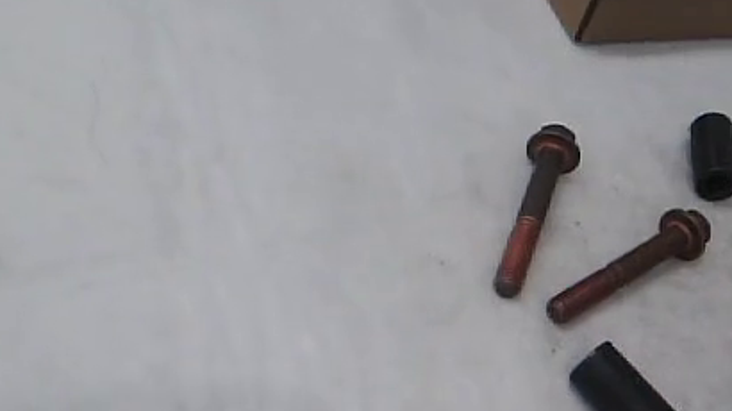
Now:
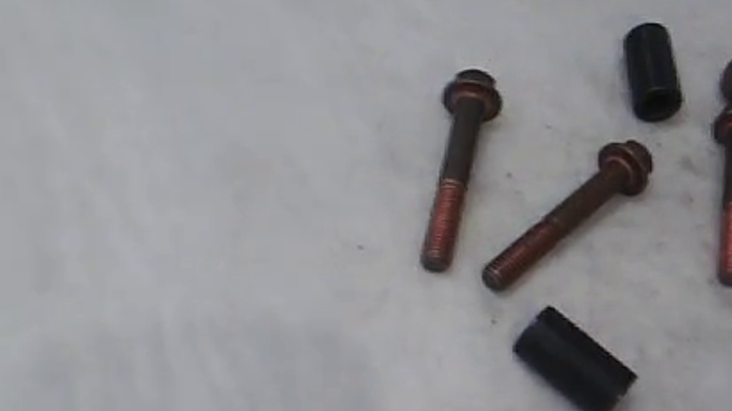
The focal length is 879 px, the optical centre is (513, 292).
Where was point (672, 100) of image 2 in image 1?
[730, 183]
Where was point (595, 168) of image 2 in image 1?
[656, 230]
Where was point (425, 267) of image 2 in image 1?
[497, 291]
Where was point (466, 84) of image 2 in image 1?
[551, 136]
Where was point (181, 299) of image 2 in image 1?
[274, 281]
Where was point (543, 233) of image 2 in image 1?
[607, 278]
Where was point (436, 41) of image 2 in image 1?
[523, 98]
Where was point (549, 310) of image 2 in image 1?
[606, 344]
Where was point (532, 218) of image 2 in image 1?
[596, 266]
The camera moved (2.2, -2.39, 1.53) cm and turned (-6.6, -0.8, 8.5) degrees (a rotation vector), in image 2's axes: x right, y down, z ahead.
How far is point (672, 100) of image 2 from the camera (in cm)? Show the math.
In image 1: (730, 183)
Lens distortion: small
Corrected for the turn = (730, 183) rotated by (6.6, 0.8, -8.5) degrees = (722, 45)
Parallax in y = 45 - 100 = -55 px
Pixels from centre = 45 - 292 = -247 px
Depth = (focal length × move down - pixels from centre × move ahead) / parallax = (879 × (-2.39) - (-247) × 1.53) / (-55) = (-2100.81 - (-377.91)) / (-55) = -1722.9 / (-55) = 31.3 cm
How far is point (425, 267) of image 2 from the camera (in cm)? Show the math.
In image 1: (497, 291)
Lens distortion: small
Corrected for the turn = (497, 291) rotated by (6.6, 0.8, -8.5) degrees = (502, 191)
Parallax in x = 502 - 425 = 77 px
Pixels from centre = 502 - 513 = -11 px
Depth = (focal length × move right - pixels from centre × move ahead) / parallax = (879 × 2.2 - (-11) × 1.53) / 77 = (1933.8 - (-16.83)) / 77 = 1950.63 / 77 = 25.3 cm
